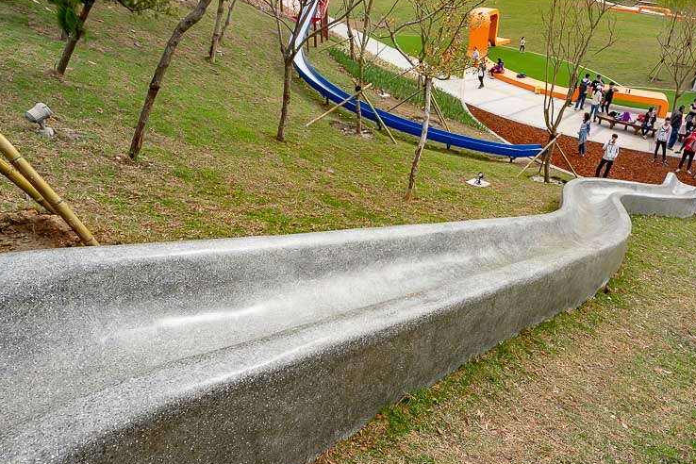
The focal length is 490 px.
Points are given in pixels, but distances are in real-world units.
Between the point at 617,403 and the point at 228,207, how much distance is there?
4849 millimetres

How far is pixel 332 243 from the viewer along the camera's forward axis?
451cm

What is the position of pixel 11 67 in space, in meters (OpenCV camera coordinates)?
(-5.56, -2.83, 9.27)

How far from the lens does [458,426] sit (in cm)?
375

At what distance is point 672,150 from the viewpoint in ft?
50.5

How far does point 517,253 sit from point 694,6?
23.4 m

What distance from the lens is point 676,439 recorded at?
3.91 metres

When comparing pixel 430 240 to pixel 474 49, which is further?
pixel 474 49

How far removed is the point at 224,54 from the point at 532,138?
10472 millimetres

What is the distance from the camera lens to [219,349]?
307cm

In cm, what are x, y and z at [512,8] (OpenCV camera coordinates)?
(1441, -1958, 4030)

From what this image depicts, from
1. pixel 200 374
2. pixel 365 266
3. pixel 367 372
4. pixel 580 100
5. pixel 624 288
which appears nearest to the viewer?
pixel 200 374

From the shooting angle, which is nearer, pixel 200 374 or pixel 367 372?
pixel 200 374

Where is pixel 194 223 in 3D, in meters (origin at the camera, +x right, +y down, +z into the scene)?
(-1.63, -0.12, 5.82)

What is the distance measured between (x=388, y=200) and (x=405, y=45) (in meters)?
20.6

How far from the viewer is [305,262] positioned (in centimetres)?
435

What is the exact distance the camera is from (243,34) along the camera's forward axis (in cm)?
1976

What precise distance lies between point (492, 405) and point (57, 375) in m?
3.00

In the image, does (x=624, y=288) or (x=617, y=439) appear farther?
(x=624, y=288)

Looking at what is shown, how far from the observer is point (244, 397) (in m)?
2.82

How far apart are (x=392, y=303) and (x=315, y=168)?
5758 mm

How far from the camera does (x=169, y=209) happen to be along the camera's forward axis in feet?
19.8

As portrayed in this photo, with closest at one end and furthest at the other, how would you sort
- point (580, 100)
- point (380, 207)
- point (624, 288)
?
point (624, 288) < point (380, 207) < point (580, 100)
